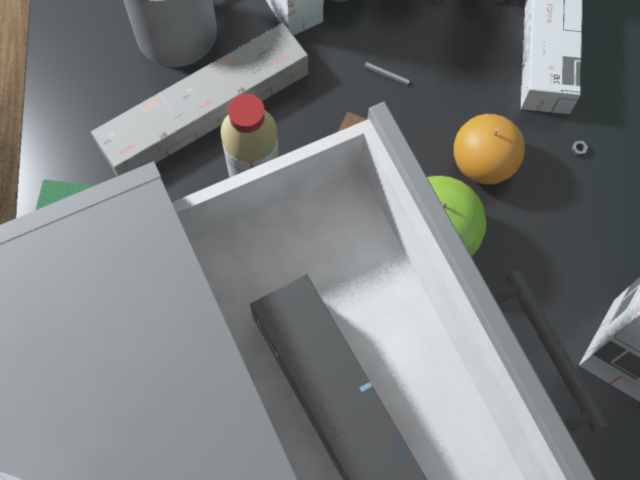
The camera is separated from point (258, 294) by 25.9 in.
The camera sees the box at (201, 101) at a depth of 34.7 in.
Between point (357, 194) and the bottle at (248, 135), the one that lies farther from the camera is the bottle at (248, 135).
